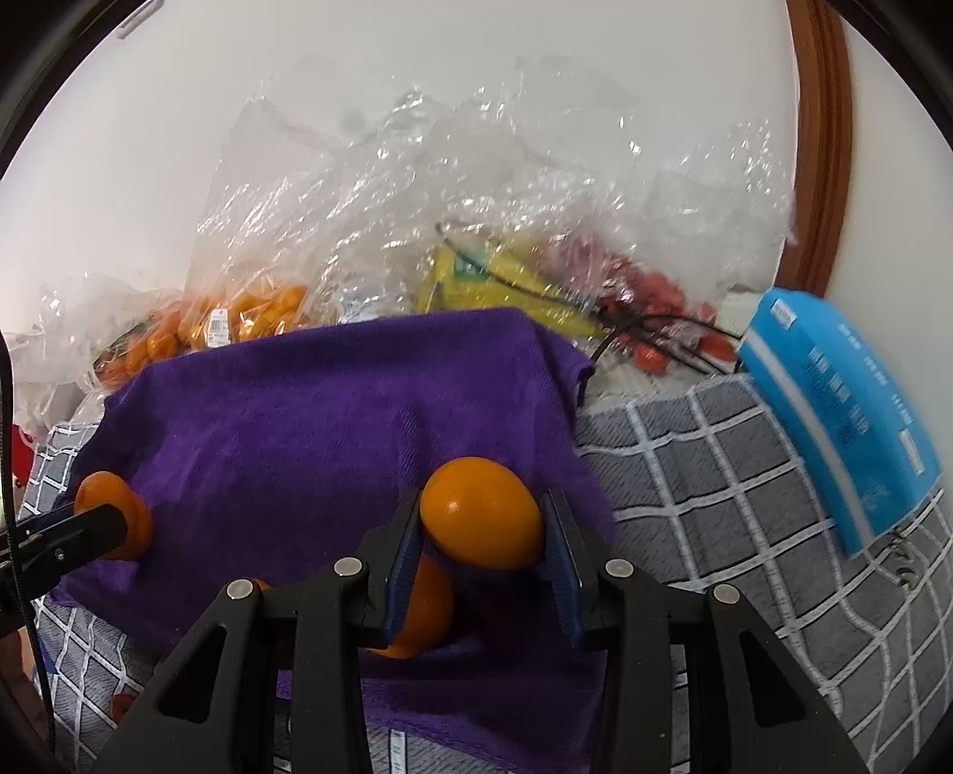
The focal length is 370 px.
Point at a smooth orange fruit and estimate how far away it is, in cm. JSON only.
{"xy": [481, 517], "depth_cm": 9.8}
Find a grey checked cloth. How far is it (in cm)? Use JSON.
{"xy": [703, 477], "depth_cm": 16.1}
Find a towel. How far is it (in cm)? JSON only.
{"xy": [262, 455], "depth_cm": 19.0}
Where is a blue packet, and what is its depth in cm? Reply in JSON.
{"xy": [792, 372], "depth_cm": 15.3}
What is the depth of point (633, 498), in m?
0.159
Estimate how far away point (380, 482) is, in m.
0.174
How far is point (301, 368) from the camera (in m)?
0.231
